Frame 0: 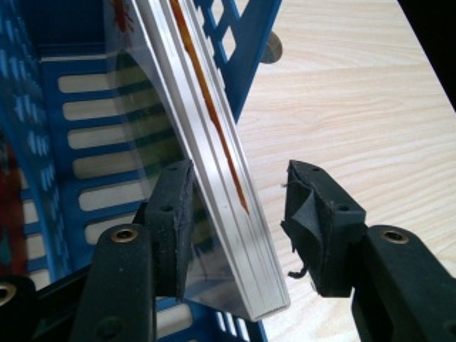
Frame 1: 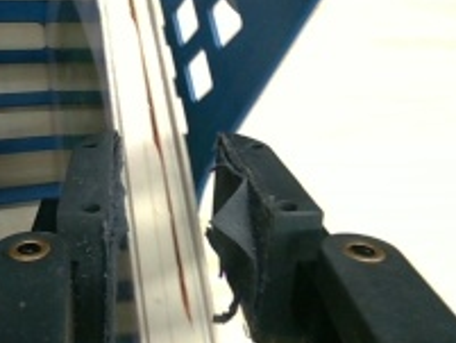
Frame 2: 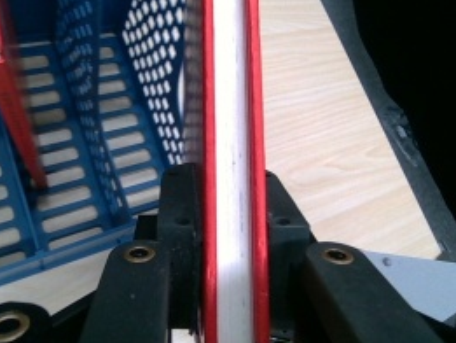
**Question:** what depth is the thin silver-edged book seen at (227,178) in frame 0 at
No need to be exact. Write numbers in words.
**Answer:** ninety-five millimetres

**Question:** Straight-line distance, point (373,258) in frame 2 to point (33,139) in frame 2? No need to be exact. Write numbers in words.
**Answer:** two hundred forty-two millimetres

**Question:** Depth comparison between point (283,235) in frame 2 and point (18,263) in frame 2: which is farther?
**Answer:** point (18,263) in frame 2

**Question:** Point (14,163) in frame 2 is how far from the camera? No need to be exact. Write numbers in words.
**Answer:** three hundred fifty-two millimetres

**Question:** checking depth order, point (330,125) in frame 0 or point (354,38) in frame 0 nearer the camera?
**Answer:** point (330,125) in frame 0

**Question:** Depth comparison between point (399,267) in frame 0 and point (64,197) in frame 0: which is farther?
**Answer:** point (64,197) in frame 0

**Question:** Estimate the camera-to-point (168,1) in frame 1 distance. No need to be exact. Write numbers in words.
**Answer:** one hundred forty-three millimetres

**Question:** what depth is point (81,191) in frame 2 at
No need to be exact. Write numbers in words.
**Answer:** four hundred four millimetres

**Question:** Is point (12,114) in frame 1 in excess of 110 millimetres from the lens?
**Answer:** yes

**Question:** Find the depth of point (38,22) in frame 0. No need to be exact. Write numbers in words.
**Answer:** two hundred ten millimetres

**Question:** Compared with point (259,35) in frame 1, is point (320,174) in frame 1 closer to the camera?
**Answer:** no

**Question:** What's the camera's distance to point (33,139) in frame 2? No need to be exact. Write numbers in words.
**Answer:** two hundred seventy-one millimetres

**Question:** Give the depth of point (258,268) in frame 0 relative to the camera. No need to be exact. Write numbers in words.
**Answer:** ninety-four millimetres

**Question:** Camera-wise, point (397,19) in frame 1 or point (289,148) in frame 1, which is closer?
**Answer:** point (289,148) in frame 1

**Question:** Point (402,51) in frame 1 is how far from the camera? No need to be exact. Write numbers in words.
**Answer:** three hundred seventy millimetres

